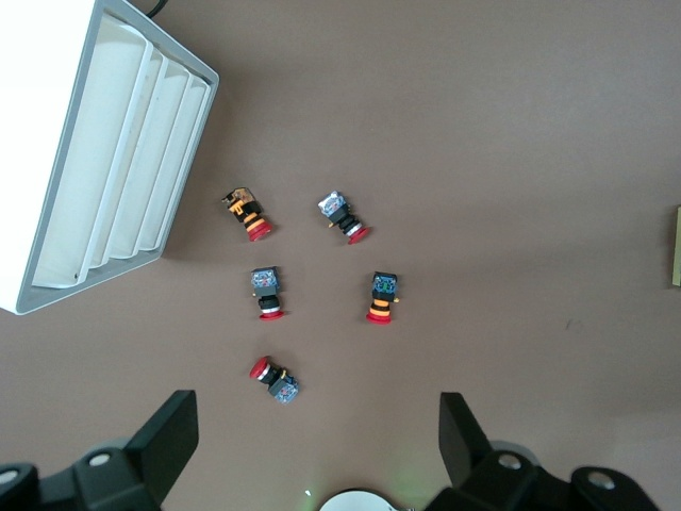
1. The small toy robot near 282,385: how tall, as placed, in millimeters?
I'd say 27 mm.
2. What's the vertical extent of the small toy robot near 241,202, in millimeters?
It's 37 mm tall.
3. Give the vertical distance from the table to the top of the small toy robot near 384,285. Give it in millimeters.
It reaches 35 mm.
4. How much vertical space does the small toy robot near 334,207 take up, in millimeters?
It stands 29 mm high.
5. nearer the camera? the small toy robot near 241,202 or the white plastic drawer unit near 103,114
The white plastic drawer unit, by the look of it.
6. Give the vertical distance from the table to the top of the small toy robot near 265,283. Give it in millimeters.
Its top is 32 mm up.
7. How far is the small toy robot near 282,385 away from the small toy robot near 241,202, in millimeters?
Around 290 mm, point to point.
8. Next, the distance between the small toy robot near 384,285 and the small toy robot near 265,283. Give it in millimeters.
I get 176 mm.
